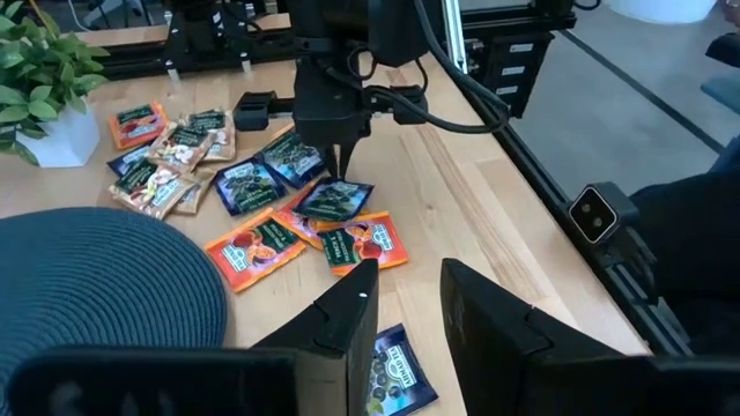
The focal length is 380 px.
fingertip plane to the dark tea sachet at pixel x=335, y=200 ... 10.8 inches
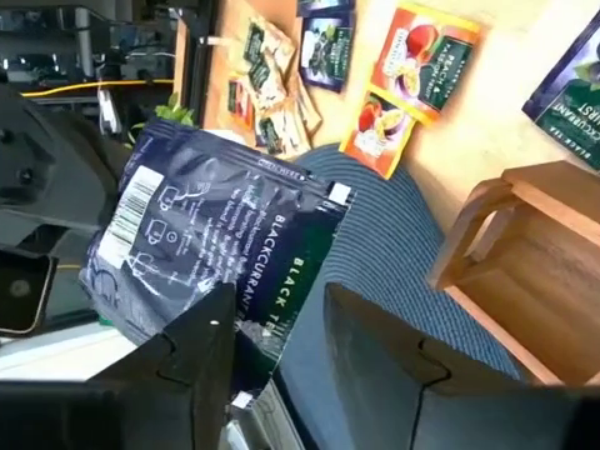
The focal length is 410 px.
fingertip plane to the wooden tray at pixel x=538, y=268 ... 4.3 inches
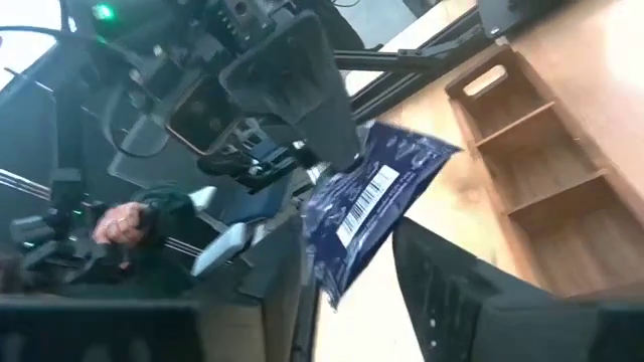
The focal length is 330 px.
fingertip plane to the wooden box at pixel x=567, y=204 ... 4.6 inches
